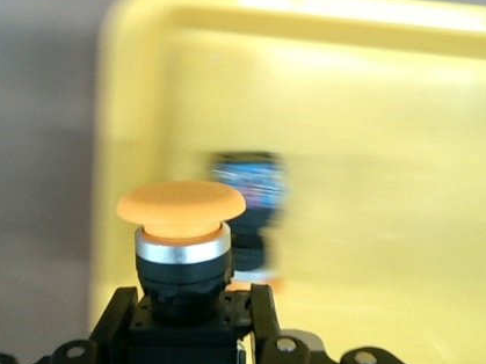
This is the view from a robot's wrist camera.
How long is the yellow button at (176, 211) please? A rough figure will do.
Approximately 38 millimetres.
